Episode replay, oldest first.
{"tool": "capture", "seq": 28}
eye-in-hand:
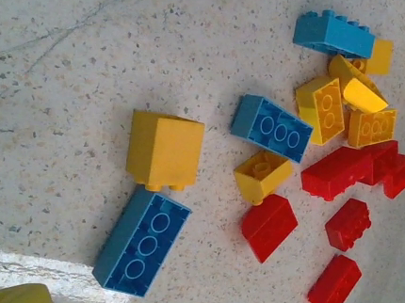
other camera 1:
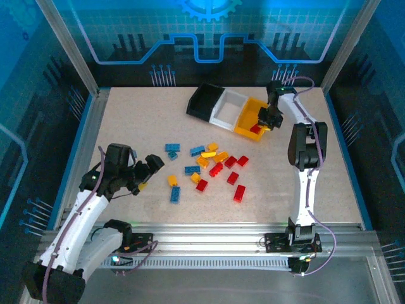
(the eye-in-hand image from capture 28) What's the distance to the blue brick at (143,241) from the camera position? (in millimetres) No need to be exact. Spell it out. two hundred thirty-one millimetres
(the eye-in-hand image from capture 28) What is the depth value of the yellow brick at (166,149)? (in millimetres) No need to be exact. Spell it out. two hundred eight millimetres
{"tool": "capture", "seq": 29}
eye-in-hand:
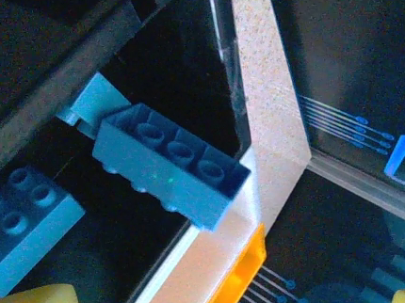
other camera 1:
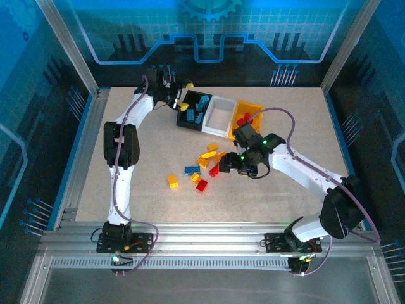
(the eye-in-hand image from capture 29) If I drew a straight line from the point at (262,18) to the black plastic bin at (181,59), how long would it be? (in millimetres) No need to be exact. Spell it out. one hundred eighty-six millimetres
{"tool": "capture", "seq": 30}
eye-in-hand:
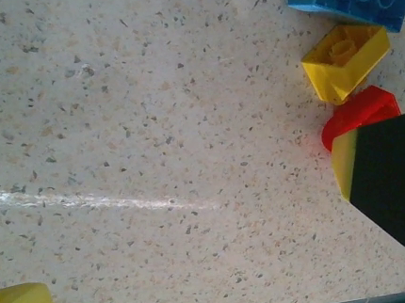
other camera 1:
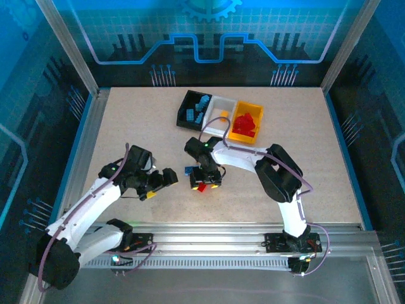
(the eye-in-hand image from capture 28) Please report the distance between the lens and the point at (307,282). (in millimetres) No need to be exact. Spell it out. three hundred seventy-four millimetres
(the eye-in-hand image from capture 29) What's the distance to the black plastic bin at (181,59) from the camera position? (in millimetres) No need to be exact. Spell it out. one hundred fifty-four millimetres
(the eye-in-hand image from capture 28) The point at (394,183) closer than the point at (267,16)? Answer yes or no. no
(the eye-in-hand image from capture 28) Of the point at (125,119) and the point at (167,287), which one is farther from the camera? the point at (167,287)
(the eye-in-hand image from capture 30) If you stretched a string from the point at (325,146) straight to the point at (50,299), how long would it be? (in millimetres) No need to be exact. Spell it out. one hundred sixty-five millimetres
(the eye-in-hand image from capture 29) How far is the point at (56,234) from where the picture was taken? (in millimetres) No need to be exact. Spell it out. one hundred seventy-five millimetres
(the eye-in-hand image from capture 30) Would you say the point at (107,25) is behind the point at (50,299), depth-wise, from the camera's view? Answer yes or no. yes
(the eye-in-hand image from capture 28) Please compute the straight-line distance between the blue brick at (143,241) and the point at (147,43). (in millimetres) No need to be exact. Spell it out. one hundred twenty-one millimetres
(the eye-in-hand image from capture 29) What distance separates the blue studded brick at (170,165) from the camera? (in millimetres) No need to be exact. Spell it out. one hundred fifty-three millimetres
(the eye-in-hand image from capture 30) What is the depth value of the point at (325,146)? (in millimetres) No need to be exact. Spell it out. two hundred ten millimetres
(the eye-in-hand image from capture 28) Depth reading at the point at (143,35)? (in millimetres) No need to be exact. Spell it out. two hundred twenty millimetres
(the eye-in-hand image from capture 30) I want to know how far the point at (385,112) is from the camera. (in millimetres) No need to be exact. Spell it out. two hundred eight millimetres
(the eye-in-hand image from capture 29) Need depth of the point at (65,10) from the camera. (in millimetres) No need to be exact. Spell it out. one hundred one millimetres
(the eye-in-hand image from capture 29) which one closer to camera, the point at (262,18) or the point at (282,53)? the point at (262,18)
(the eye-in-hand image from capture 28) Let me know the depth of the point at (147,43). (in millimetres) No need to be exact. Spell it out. two hundred twenty-two millimetres
